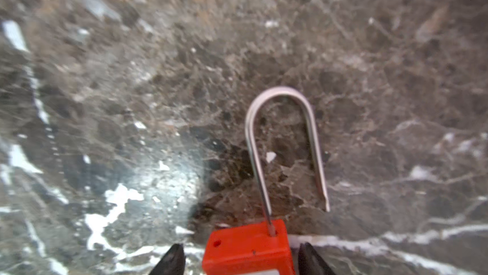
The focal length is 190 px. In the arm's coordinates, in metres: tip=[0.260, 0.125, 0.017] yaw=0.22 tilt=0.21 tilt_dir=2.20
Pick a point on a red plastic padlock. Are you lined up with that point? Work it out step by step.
Red plastic padlock: pixel (251, 266)
Spot straight below the gripper: (238, 255)
Offset right in the image ≈ 0.006 m
Offset up in the image ≈ 0.006 m, ignoring height (the point only appears below the landing spot because of the viewpoint)
Image right, in the arm's axes = (cos(yaw), sin(yaw)) = (cos(0.22), sin(0.22)) = (0.976, 0.218)
Image up, in the arm's axes = (-sin(yaw), cos(yaw)) = (-0.218, 0.976)
Move = offset right · image right + offset up · image up = 0.006 · (0.976, 0.218) + 0.006 · (-0.218, 0.976) = (0.005, 0.007) m
New position = tip + move = (0.260, 0.125) + (0.005, 0.007) = (0.265, 0.132) m
Length of the move = √(0.005² + 0.007²) = 0.009 m
Lined up (within 0.02 m)? 0.009 < 0.02, so yes
